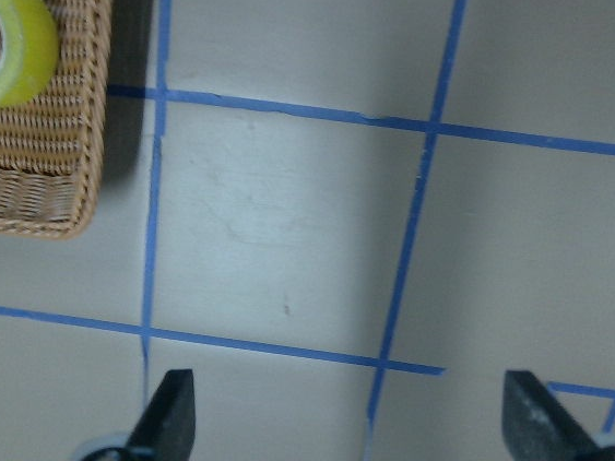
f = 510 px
<question>On which side, left or right, of the fingers is the tape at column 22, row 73?</question>
<answer>left</answer>
<question>Looking through the gripper camera, what's the vertical distance between the gripper's aim line and the tape (mm)?</question>
<answer>up: 129</answer>
<question>Work out how far the tape is from the camera's viewpoint. In mm, please. Just the number.</question>
<answer>391</answer>
